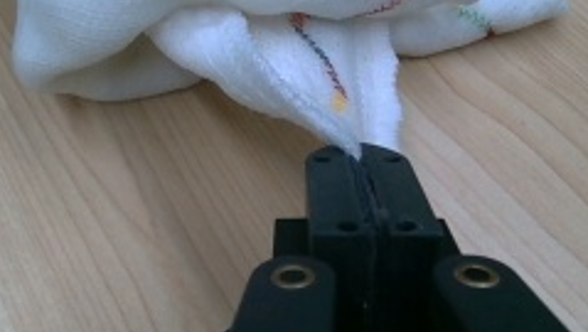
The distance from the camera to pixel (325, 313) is 65 mm.
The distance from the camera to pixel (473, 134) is 171 mm.
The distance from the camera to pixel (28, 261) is 138 mm.
